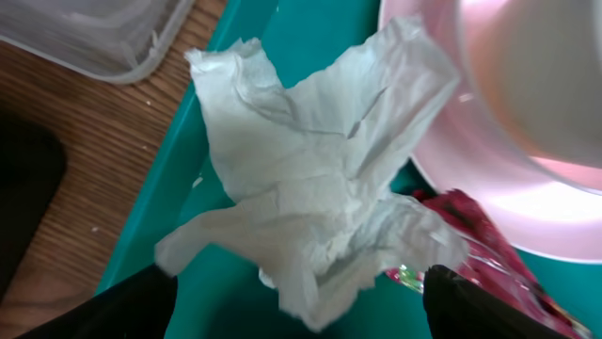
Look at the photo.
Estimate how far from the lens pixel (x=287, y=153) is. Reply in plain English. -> Looks like 11.3 cm.
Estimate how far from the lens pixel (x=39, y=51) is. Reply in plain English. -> Looks like 13.8 cm.
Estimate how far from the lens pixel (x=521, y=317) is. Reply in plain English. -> Looks like 6.2 cm.
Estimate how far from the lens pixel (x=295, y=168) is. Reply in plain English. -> Looks like 11.3 cm.
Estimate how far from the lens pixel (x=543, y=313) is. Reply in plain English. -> Looks like 11.9 cm.
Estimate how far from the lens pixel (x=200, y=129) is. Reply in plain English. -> Looks like 14.1 cm.
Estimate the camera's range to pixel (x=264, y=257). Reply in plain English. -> Its depth is about 10.2 cm.
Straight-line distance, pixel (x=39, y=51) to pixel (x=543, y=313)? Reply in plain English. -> It comes to 24.2 cm.
